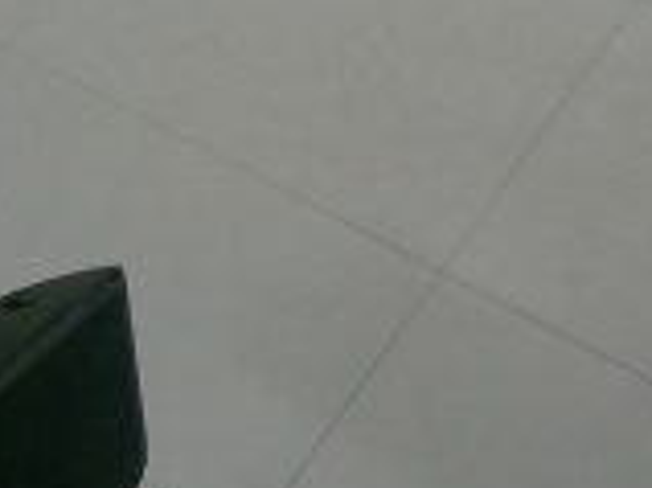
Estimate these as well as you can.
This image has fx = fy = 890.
Input: How far does pixel (149,161) lie from the point of view of this shot? Give it in millimeters. A rough figure will do. Answer in JSON.
Output: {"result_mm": 249}
Input: How far does pixel (506,264) lie from the point of view of this shot? Give it in millimeters. A rough figure will do. Answer in JSON.
Output: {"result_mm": 199}
Input: If I'm looking through this camera, how far away is pixel (149,268)? Give it in millimeters. A rough figure will do. Answer in JSON.
Output: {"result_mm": 231}
